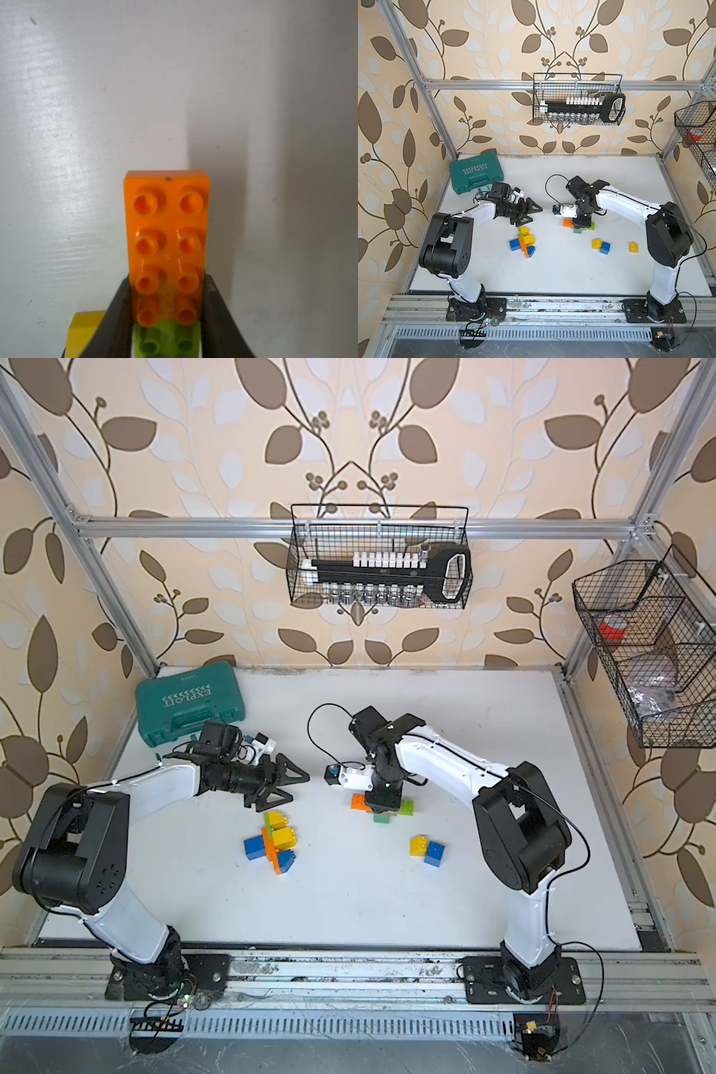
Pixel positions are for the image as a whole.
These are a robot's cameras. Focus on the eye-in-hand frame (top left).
Input: am I lined up on the orange brick located at column 165, row 216 to within 2 centimetres
Yes or no?
Output: no
Input: fingertips to the lime brick located at column 165, row 340 under 4.3 centimetres? Yes or no?
Output: yes
